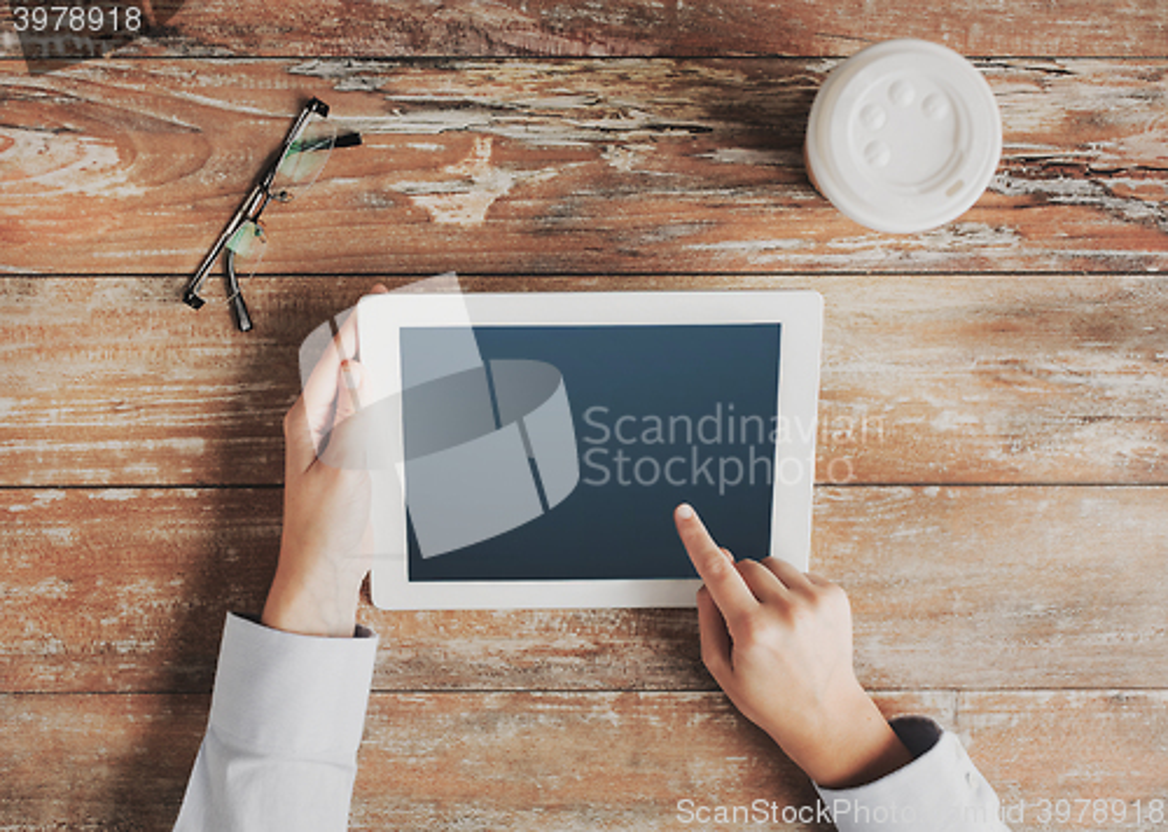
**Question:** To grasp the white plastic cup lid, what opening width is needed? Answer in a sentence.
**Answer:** That'd be about 9.2 centimetres.

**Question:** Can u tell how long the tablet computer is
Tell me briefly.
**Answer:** Maybe 23.4 centimetres.

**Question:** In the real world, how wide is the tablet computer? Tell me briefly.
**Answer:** Close to 16.3 centimetres.

